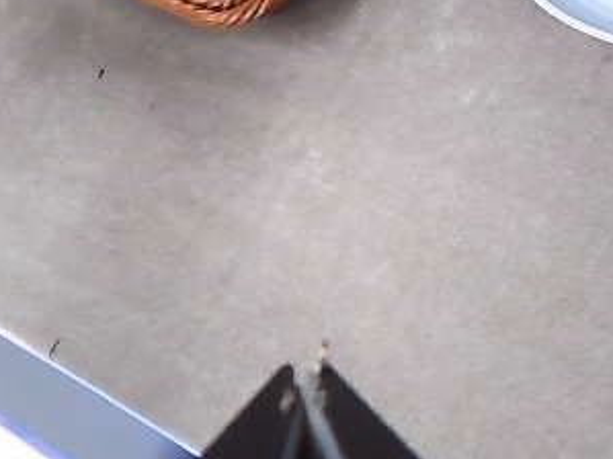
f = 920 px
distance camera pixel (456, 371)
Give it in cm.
Around 41.2 centimeters.
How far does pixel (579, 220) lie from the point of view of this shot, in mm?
Around 413 millimeters.
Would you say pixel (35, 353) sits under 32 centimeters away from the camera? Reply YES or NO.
NO.
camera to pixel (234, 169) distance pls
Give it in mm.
Around 479 millimeters.
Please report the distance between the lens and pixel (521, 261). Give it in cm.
Around 41.6 centimeters.
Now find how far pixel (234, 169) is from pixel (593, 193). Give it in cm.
Around 17.9 centimeters.
